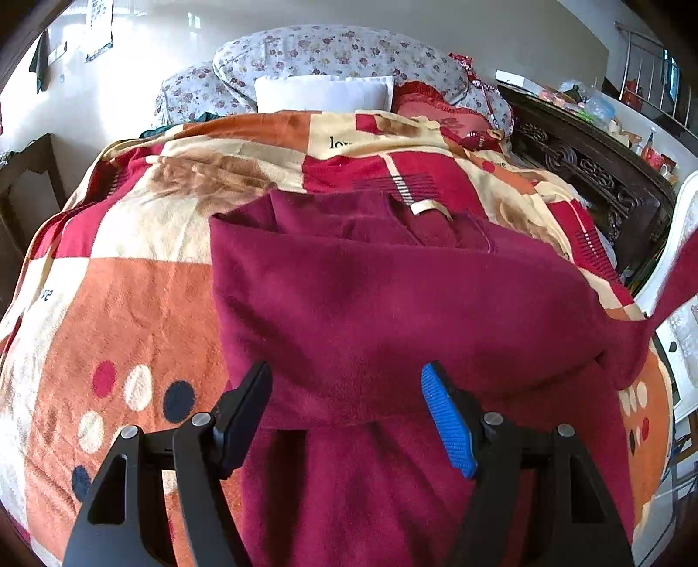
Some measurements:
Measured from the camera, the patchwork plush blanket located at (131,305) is 7.2 inches away.
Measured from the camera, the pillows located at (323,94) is 22.9 inches away.
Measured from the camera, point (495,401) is 5.9 inches away.
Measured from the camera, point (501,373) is 6.1 inches away.
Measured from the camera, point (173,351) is 6.9 inches away.
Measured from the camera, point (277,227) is 8.0 inches away.
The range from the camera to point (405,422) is 5.8 inches.
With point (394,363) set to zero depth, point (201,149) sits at 5.7 inches.
